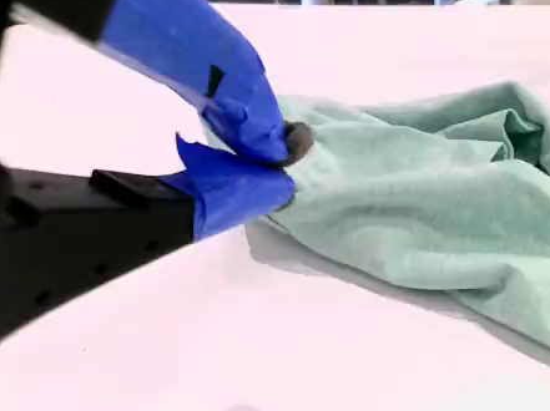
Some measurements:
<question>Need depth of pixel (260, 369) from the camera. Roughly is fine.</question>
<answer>17 centimetres.</answer>
